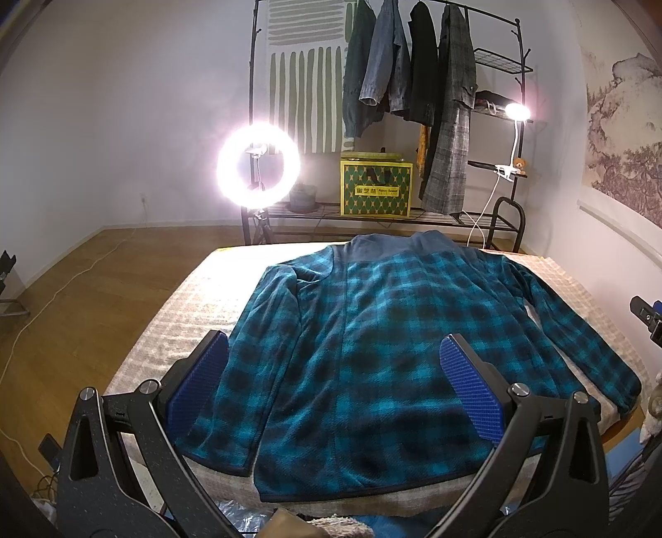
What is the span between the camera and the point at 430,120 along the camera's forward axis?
791 mm

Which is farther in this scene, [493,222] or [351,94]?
[493,222]

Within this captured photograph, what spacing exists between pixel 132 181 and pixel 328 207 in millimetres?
1938

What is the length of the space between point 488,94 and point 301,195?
1.072 meters

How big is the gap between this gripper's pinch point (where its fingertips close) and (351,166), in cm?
104.9

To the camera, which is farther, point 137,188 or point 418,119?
point 137,188

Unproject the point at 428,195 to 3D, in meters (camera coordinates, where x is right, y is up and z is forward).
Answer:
(0.404, 0.280, 0.976)

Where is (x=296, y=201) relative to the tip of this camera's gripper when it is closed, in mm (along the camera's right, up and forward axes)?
(-177, 346, 1119)

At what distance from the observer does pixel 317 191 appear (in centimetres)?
126.2

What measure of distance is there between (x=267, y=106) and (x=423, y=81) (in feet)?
2.409

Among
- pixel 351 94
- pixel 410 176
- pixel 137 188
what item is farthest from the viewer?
pixel 137 188

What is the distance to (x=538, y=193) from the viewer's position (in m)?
1.171

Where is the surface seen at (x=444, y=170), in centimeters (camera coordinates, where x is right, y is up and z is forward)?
(46.5, 37.9, 91.4)

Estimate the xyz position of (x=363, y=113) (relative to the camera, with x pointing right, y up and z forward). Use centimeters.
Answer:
(11.9, 56.5, 82.6)

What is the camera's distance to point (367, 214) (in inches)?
46.15

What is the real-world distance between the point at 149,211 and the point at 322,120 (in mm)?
1856

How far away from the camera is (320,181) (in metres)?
1.230

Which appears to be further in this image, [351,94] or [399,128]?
[399,128]

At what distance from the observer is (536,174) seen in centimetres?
116.2

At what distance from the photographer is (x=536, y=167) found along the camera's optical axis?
1.159 metres

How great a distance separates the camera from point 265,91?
98.7cm

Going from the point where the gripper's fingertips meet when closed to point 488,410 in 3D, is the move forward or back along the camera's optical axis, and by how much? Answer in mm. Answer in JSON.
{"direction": "back", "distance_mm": 67}

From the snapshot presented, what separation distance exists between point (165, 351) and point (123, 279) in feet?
4.534

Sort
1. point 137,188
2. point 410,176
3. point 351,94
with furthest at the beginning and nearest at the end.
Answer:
point 137,188
point 410,176
point 351,94

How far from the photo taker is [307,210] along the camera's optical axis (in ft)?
4.206

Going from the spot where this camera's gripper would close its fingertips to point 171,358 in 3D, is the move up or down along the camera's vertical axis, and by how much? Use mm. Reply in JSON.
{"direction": "down", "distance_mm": 138}

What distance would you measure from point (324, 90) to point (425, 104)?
46.7 cm
